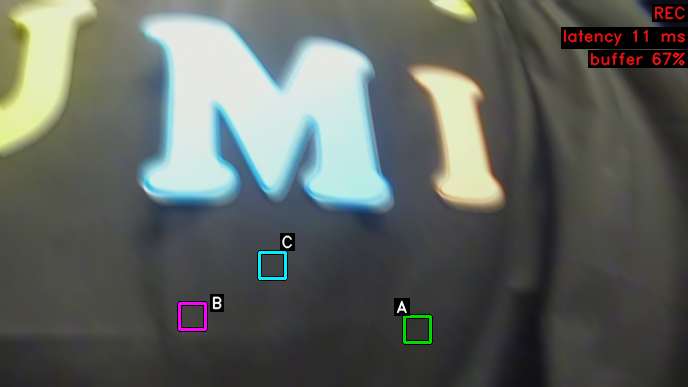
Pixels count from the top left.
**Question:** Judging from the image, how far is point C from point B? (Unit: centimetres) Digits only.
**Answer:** 12.9

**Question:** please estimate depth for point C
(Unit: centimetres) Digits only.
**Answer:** 51.0

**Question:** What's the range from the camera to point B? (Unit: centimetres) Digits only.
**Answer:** 45.6

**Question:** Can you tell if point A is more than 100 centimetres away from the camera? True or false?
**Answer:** false

